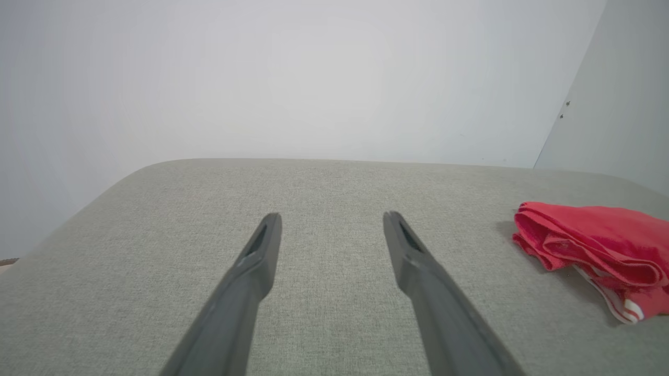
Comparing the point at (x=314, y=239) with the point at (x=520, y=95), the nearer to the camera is the point at (x=314, y=239).
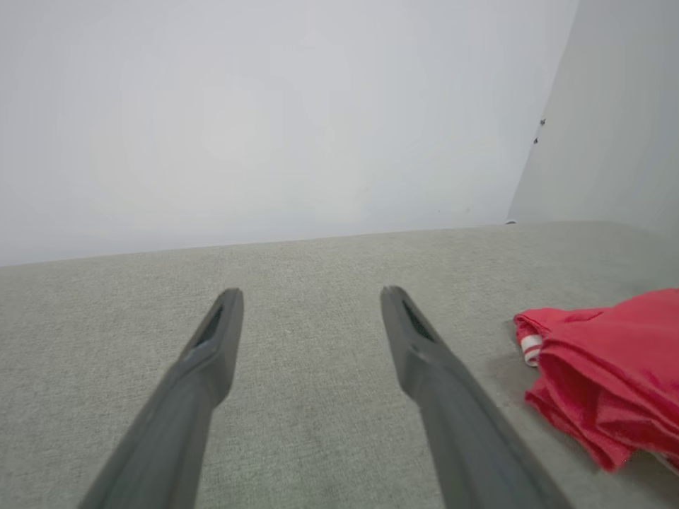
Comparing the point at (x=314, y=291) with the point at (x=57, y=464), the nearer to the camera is the point at (x=57, y=464).
